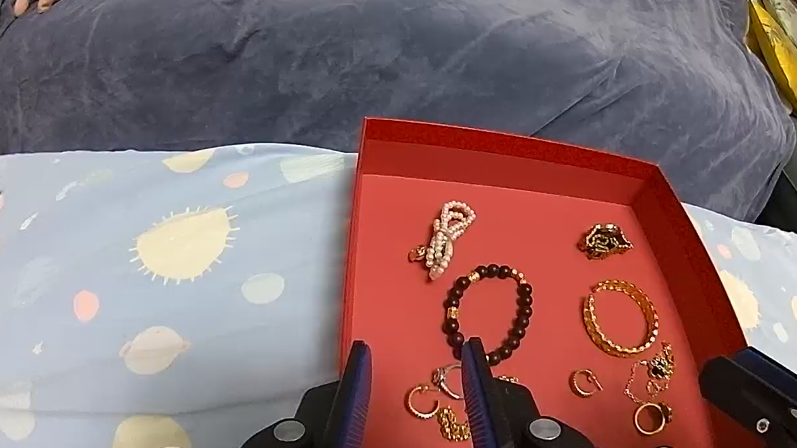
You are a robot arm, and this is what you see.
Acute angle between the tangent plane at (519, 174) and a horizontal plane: 85 deg
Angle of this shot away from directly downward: 42 deg
